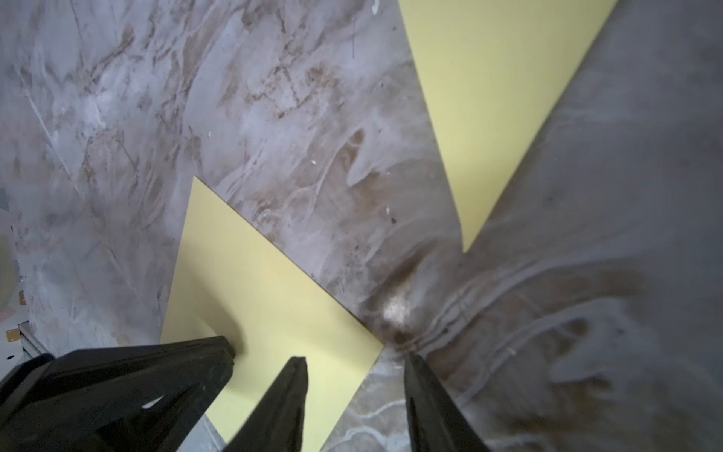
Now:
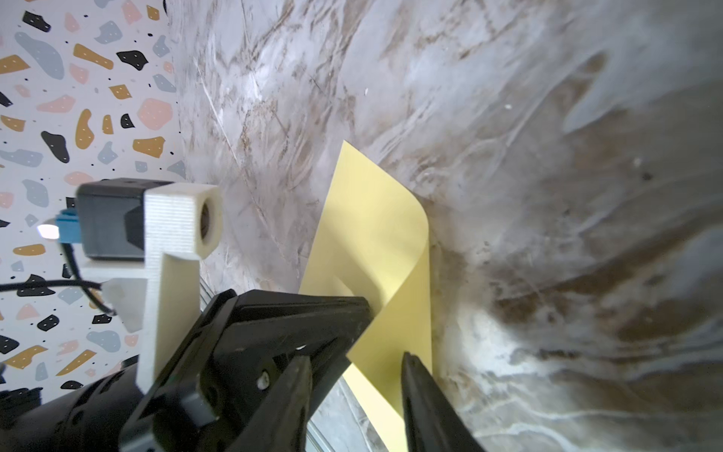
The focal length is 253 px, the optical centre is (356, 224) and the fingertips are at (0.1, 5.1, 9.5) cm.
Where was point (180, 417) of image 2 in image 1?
out of view
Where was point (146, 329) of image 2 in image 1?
out of view
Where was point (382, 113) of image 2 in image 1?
[224, 156]
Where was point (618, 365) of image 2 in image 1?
[398, 362]
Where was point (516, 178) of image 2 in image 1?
[325, 220]
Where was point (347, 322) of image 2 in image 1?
[195, 370]
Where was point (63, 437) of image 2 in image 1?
out of view
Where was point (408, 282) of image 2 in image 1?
[261, 317]
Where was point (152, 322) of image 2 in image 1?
out of view
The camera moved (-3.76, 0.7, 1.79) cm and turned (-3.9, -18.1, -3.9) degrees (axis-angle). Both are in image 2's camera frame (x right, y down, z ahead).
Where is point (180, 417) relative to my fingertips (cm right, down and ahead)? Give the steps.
Match in image 1: out of view, so can't triangulate
Depth by eye ≈ 10.1 cm
Right of the camera ≈ -7.0 cm
Down from the camera ≈ 7.2 cm
From the fingertips = (right, down, depth) - fingertips = (-7.0, 7.2, 10.1) - (0.1, 5.1, 9.5) = (-7.1, 2.1, 0.6) cm
If I closed now, would that point be between the fingertips? no
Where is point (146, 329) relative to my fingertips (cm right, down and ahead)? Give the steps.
Match in image 1: out of view, so can't triangulate
Depth by eye ≈ 11.1 cm
Right of the camera ≈ -9.2 cm
Down from the camera ≈ 4.3 cm
From the fingertips = (right, down, depth) - fingertips = (-9.2, 4.3, 11.1) - (0.1, 5.1, 9.5) = (-9.3, -0.8, 1.6) cm
If I closed now, would that point be between the fingertips? no
